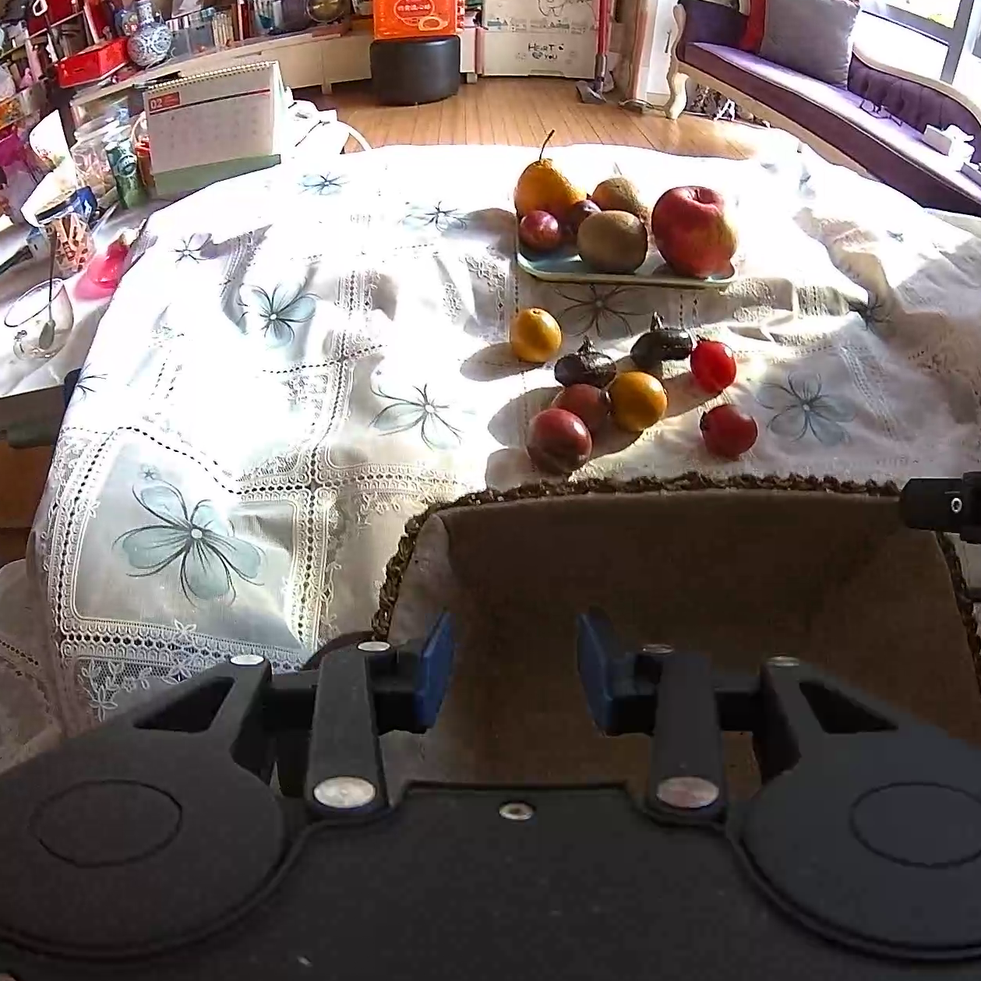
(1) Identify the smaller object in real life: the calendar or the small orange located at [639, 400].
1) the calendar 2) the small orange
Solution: 2)
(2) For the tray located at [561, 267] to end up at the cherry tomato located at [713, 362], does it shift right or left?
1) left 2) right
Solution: 2)
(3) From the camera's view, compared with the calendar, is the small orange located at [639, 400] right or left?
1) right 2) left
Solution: 1)
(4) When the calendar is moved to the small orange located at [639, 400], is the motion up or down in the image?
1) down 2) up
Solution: 1)
